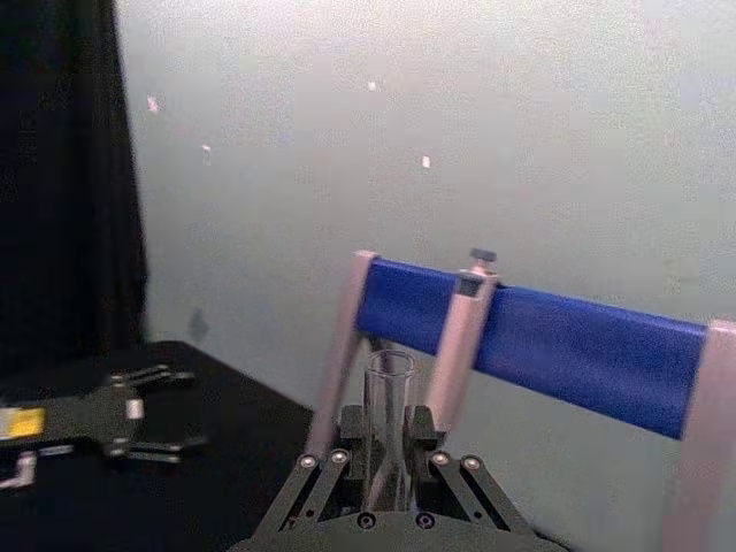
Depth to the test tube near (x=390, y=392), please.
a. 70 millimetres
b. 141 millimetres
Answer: b. 141 millimetres
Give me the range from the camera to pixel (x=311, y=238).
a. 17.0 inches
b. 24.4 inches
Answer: b. 24.4 inches
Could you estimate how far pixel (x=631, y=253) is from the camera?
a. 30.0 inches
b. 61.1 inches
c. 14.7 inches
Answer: c. 14.7 inches
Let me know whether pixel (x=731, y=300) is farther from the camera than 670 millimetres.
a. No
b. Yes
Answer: a. No
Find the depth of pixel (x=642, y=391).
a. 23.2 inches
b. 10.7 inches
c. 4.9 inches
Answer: b. 10.7 inches
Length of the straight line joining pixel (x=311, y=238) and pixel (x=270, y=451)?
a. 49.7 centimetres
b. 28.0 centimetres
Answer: b. 28.0 centimetres
